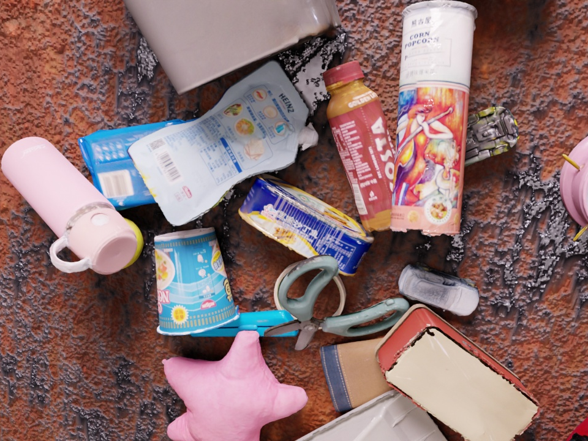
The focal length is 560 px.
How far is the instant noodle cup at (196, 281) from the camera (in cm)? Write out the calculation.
Edge pixels: (195, 229), (195, 333)
Actual span parallel to the image plane ≈ 12.2 cm
Span in pixels = 333 - 229 = 104 px
Distance = focal length × actual span / span in pixels = 560 × 12.2 / 104 = 65.7 cm
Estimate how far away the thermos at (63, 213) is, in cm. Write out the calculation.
Edge pixels: (4, 152), (123, 268)
Actual span parallel to the image plane ≈ 18.4 cm
Span in pixels = √((123 - 4)² + (268 - 152)²) = 166 px
Distance = focal length × actual span / span in pixels = 560 × 18.4 / 166 = 62.1 cm
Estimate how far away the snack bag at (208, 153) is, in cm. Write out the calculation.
Edge pixels: (150, 191), (303, 98)
Actual span parallel to the image plane ≈ 19.0 cm
Span in pixels = √((303 - 150)² + (191 - 98)²) = 179 px
Distance = focal length × actual span / span in pixels = 560 × 19.0 / 179 = 59.4 cm
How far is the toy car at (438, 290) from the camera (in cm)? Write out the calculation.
Edge pixels: (399, 276), (478, 303)
Actual span parallel to the image plane ≈ 9.3 cm
Span in pixels = √((478 - 399)² + (303 - 276)²) = 83 px
Distance = focal length × actual span / span in pixels = 560 × 9.3 / 83 = 62.7 cm
